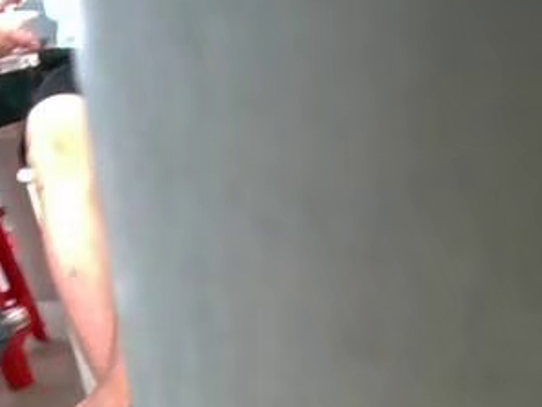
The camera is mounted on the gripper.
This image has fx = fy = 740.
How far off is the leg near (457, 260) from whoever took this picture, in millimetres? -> 51 mm
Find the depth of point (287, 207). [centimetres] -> 5 cm
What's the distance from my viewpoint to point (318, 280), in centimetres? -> 5 cm
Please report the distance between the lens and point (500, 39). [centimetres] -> 5 cm
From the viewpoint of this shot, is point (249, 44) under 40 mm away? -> no
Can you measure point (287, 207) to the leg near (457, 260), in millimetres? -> 13 mm
